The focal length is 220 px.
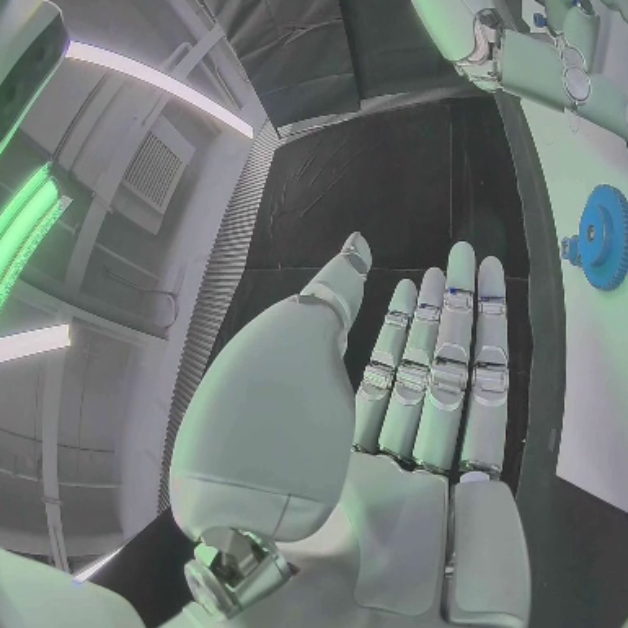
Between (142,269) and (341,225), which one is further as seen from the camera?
(142,269)

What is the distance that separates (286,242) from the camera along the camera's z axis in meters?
1.015

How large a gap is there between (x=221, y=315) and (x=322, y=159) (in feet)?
2.780

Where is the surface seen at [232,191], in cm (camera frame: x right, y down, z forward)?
(-61.4, -72.9, 151.8)

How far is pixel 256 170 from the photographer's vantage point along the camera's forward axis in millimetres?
1388

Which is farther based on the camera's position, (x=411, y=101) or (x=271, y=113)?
(x=271, y=113)

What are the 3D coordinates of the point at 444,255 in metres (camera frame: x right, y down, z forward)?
(0.392, -0.146, 0.592)

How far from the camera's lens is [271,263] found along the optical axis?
1.035 m

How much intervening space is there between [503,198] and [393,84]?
0.751m

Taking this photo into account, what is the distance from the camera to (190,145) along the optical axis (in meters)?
1.631

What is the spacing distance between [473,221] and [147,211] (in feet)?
6.604

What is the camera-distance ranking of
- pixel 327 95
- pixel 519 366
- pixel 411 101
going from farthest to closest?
pixel 327 95 > pixel 411 101 > pixel 519 366

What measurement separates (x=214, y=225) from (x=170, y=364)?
0.835 m

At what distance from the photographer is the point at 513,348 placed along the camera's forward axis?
42.2cm

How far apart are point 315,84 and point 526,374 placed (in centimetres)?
132.8

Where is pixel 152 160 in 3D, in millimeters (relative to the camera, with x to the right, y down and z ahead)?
(-1267, -953, 1338)

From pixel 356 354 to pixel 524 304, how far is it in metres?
0.508

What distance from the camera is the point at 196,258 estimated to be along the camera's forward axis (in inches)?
59.03

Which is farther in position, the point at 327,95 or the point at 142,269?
the point at 142,269

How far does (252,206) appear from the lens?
4.207ft

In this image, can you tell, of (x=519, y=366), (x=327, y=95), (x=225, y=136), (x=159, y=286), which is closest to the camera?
(x=519, y=366)

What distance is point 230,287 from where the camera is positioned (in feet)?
3.885

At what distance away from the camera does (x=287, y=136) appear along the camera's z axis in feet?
4.233
